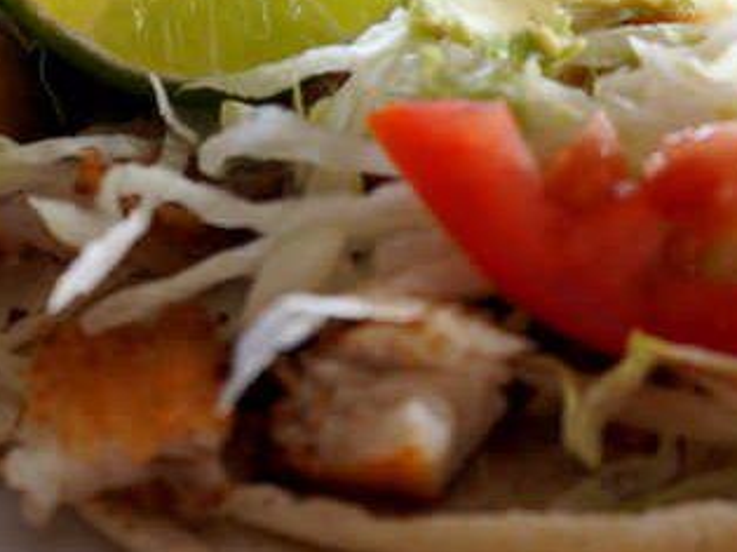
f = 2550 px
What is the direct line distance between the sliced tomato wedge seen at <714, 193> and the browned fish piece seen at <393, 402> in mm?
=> 34 mm or so.
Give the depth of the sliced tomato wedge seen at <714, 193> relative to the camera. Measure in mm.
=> It's about 228 mm away.
